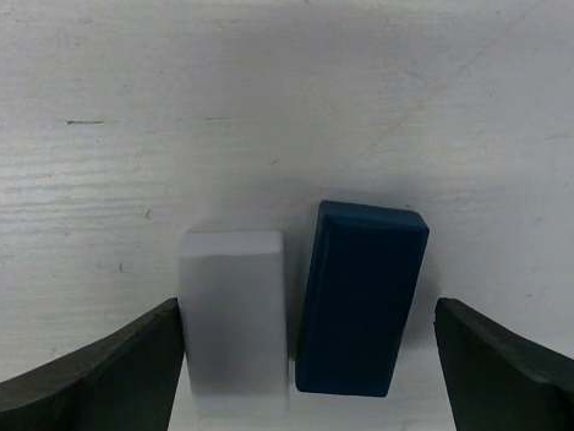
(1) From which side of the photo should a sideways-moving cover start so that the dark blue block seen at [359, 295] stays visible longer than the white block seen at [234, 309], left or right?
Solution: Left.
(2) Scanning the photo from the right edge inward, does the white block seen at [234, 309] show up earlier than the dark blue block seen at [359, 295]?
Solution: No.
